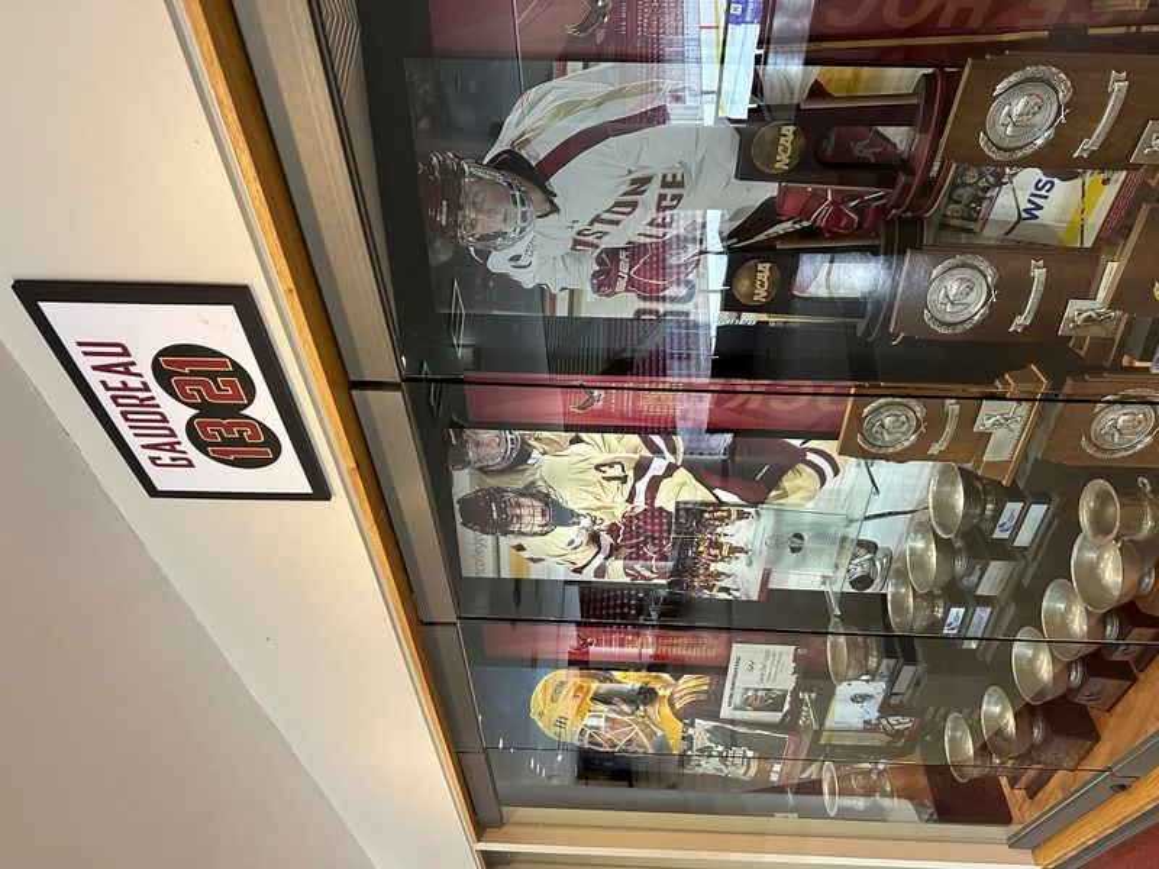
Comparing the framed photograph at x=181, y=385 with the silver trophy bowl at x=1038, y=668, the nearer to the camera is the framed photograph.
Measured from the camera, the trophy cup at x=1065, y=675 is 2.7 metres away.
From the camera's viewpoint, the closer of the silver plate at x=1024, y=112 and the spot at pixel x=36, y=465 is the silver plate at x=1024, y=112.
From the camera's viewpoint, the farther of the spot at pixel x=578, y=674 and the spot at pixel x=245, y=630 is the spot at pixel x=578, y=674.
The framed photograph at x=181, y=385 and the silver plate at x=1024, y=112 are 1.3 metres apart.
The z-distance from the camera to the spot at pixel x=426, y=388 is 2.0 metres.
